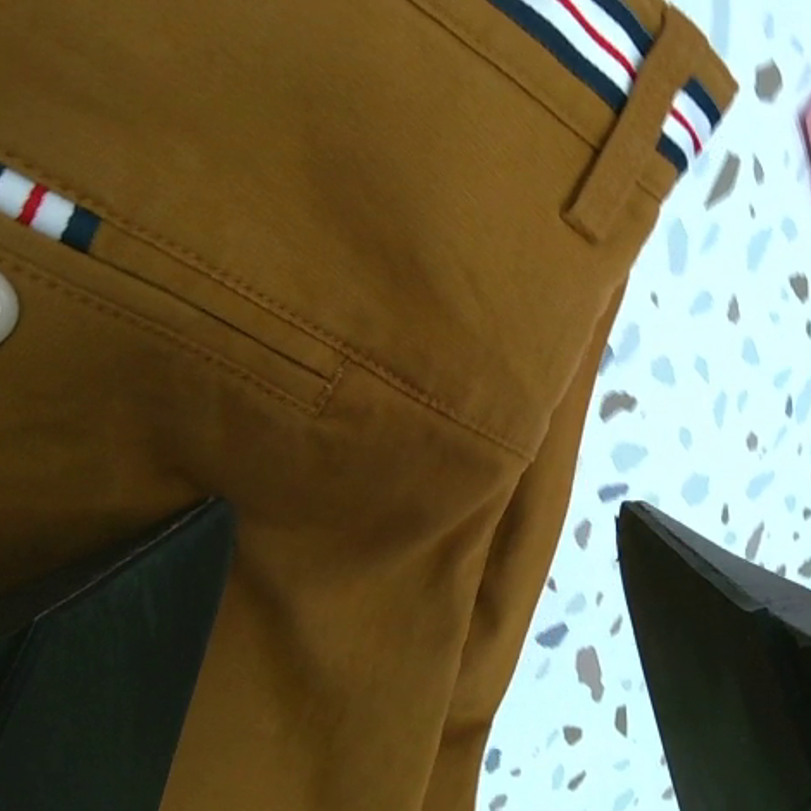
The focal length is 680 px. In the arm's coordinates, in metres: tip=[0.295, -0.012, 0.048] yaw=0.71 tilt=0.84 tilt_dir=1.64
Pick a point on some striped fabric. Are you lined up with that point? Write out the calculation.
Striped fabric: at (23, 199)
Going straight down, the gripper lands at: (388, 495)
Offset right in the picture ~ -0.067 m
Offset up in the picture ~ 0.064 m
Picture right, in the arm's axes = (cos(yaw), sin(yaw)) = (cos(0.71), sin(0.71)) = (0.758, 0.652)
Picture up, in the arm's axes = (-sin(yaw), cos(yaw)) = (-0.652, 0.758)
Move = offset right * picture right + offset up * picture up = -0.067 * (0.758, 0.652) + 0.064 * (-0.652, 0.758) = (-0.093, 0.005) m
Target = tip + move = (0.295, -0.012) + (-0.093, 0.005) = (0.202, -0.007) m
Distance to move = sqrt((-0.093)**2 + 0.005**2) = 0.093 m
Lined up (within 0.02 m)? 0.093 >= 0.02, so no
